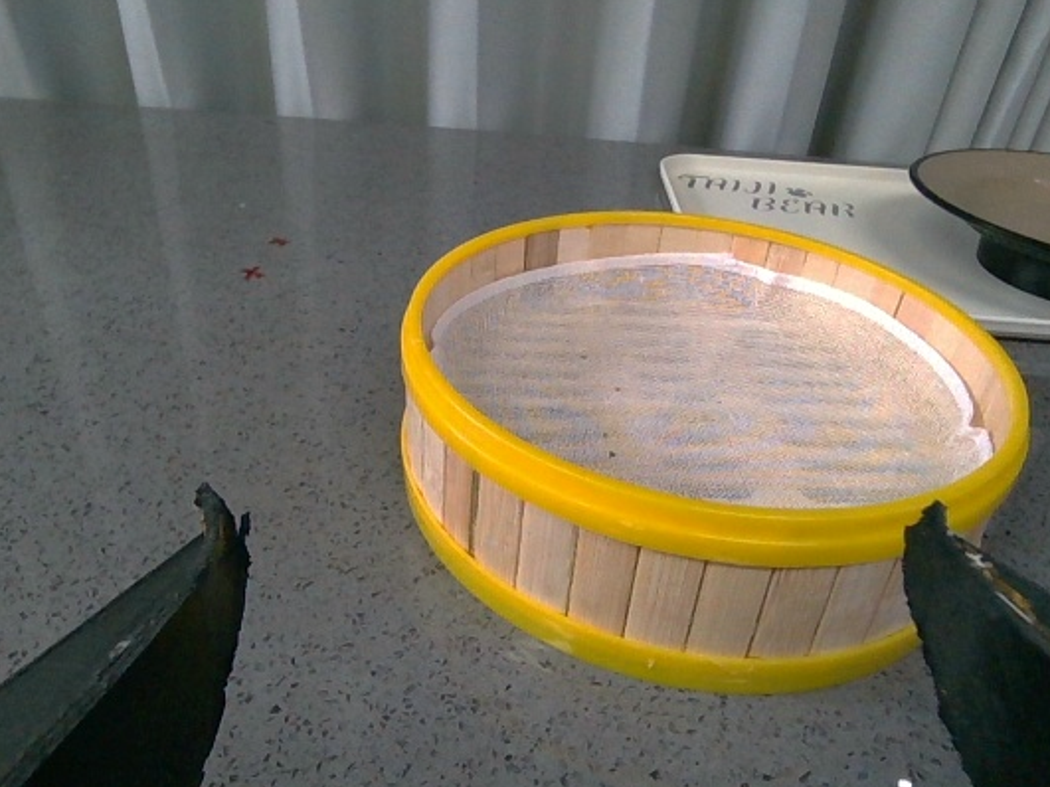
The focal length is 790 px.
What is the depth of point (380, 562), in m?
0.271
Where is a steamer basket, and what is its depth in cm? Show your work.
Location: (663, 588)
Endpoints: (405, 379), (983, 523)
Size in the image = √((983 − 405)² + (523 − 379)²) = 596 px
Actual size ≈ 17.5 cm
Distance from the camera = focal length × actual size ÷ size in the image = 790 × 17.5 ÷ 596 = 23.2 cm
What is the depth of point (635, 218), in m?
0.377
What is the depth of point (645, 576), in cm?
21.5
